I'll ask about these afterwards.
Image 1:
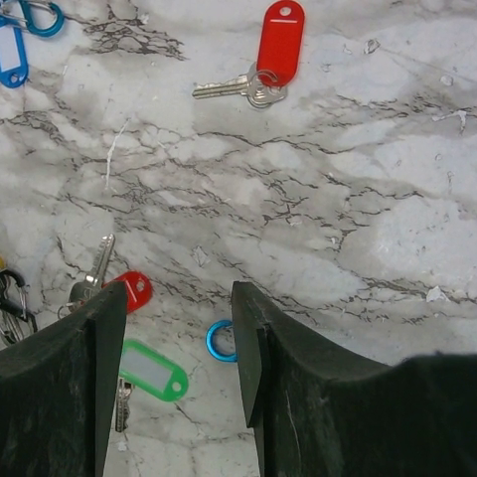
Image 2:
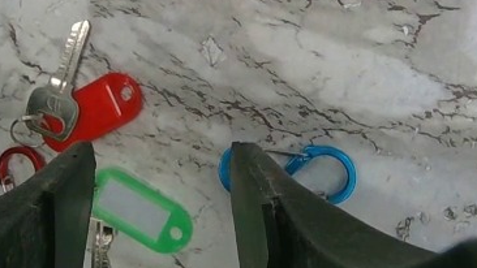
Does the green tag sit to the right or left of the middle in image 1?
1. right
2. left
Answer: 2
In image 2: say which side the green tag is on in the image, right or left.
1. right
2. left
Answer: 2
